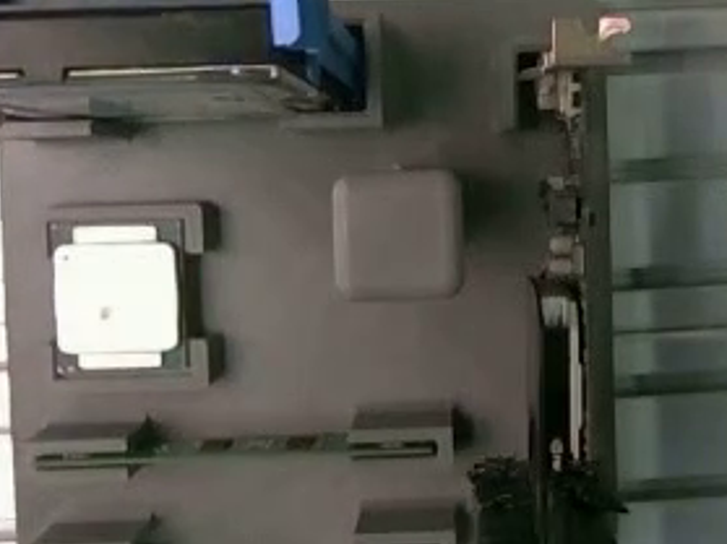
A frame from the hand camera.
Looking through the camera, the point at (61, 248) is about 0.369 metres away.
The real-world distance between the point at (147, 292) and the point at (478, 113) is approximately 0.132 metres.
Depth-wise, of the point at (282, 14) and the point at (478, 113), the nearer is the point at (282, 14).
The distance between the lens and the point at (579, 386) is 0.297 metres.
From the point at (61, 248) to the point at (282, 14) it is 0.185 metres.
Relative to the camera, the point at (504, 378) sits at a depth of 0.376 metres.
A straight line from the point at (579, 386) to the point at (79, 472) would be 0.177 metres long.
